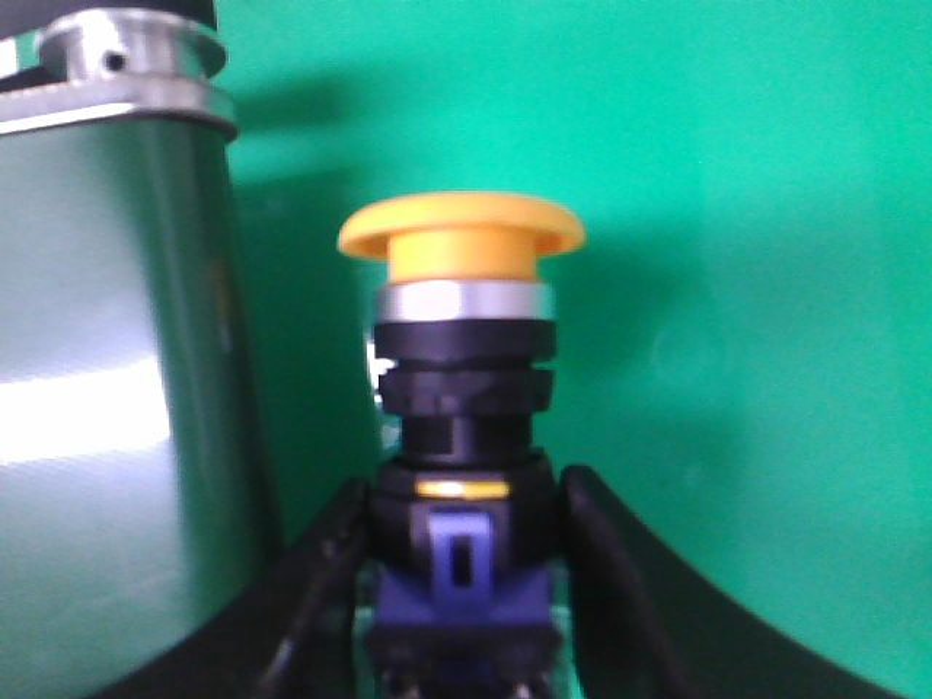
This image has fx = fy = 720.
Q: fingertip offset to the yellow cap near (441, 233) in gripper frame?
Options: 1 centimeter left, then 5 centimeters up, then 1 centimeter forward | 1 centimeter left, then 5 centimeters down, then 1 centimeter forward
=> 1 centimeter left, then 5 centimeters up, then 1 centimeter forward
